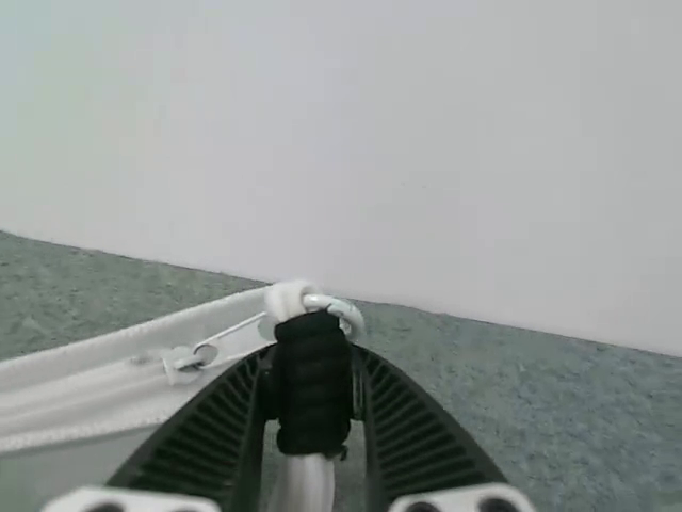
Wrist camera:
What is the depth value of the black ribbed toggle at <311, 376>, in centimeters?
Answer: 11.7 cm
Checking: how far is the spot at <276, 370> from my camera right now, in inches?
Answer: 4.7 in
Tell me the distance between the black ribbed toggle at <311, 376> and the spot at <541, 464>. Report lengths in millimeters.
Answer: 281 mm
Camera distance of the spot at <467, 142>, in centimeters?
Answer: 40.8 cm
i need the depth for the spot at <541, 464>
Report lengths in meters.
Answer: 0.332 m
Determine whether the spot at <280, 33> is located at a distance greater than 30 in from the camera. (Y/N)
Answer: N
